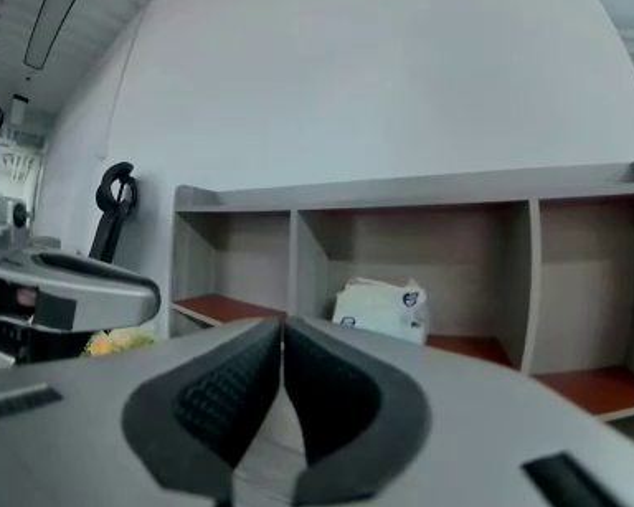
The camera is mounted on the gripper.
Which one is more distant from the lens: point (288, 53) or the pack at (383, 311)? Answer in a sentence. Of point (288, 53) and the pack at (383, 311), the one farther from the camera is point (288, 53).
How far away does point (89, 380) sit from the point where this was shot? [cm] Roughly is fine. Tell me briefly. The distance from the camera to point (89, 380) is 4 centimetres.
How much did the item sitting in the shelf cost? Can't tell from the photo.
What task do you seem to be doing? Possibly picking or placing a white pack at a shelf.
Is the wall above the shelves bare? Yes, it's bare.
Determine the distance from point (258, 96) to the pack at (383, 311). [cm] Roughly is fine. Answer in a sentence. In the real scene, point (258, 96) and the pack at (383, 311) are separated by 57 centimetres, point to point.
What depth would a depth sensor at the camera report for point (258, 96)? [cm] Roughly is fine. Tell me briefly. Along the camera's viewing axis, point (258, 96) is 55 centimetres out.
